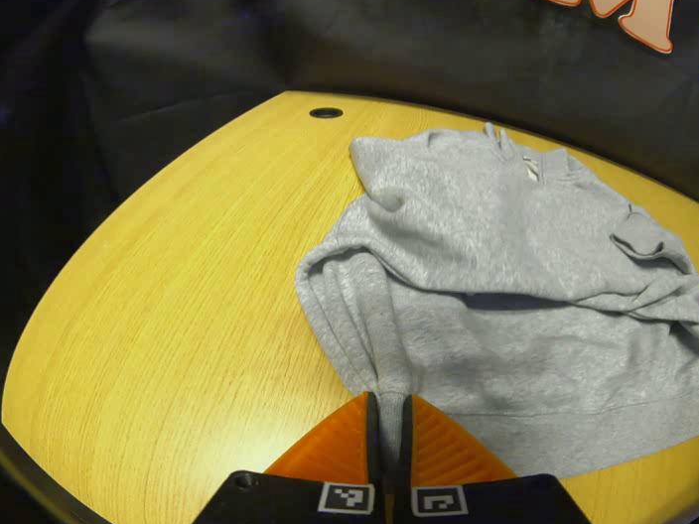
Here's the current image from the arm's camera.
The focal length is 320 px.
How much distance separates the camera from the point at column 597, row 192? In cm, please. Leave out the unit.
30.6
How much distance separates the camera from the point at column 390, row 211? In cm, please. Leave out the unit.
23.6
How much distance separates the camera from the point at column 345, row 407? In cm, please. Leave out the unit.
12.5
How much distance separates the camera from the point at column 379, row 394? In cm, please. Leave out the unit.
14.9
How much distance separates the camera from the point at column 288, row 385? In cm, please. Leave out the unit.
17.4
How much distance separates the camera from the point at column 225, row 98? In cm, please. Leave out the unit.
47.4
